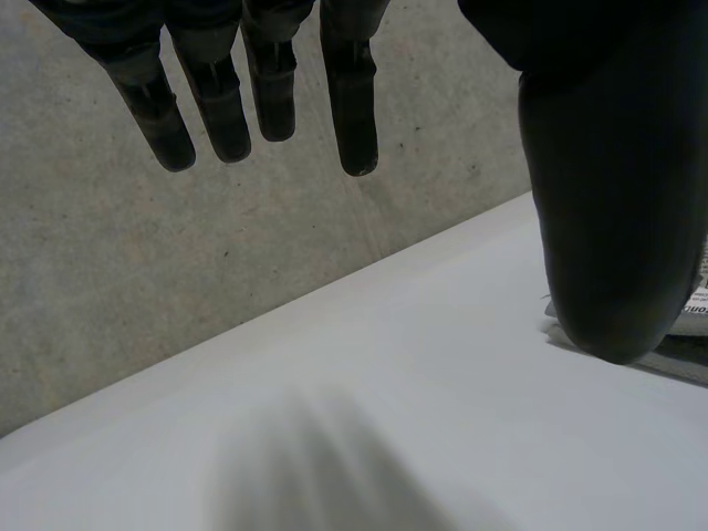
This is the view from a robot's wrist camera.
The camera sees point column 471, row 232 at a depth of 63.5 centimeters.
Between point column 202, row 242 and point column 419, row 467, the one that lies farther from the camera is point column 202, row 242.
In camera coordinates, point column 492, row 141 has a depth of 73.0 centimeters.
